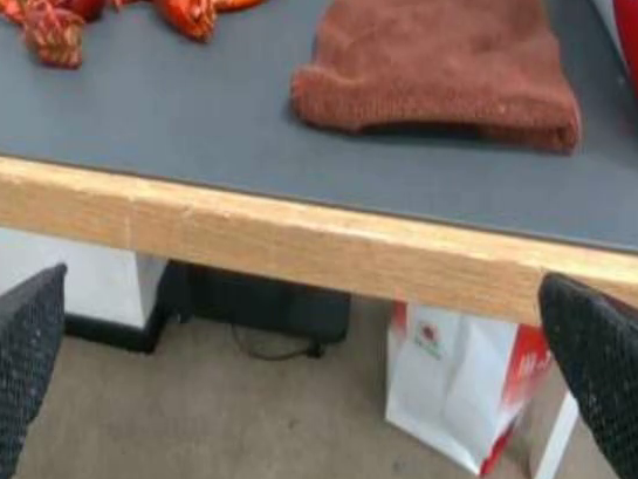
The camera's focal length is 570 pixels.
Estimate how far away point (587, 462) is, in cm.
113.1
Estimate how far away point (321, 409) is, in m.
1.226
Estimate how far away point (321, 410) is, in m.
1.226
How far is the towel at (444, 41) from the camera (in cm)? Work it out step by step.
Physical size ≈ 12.9 cm
Edges: (316, 30), (560, 52)
Size in the image = sqrt((560 - 316)^2 + (52 - 30)^2) = 245 px
Depth = focal length * physical size / size in the image = 570 * 12.9 / 245 = 30.0 cm
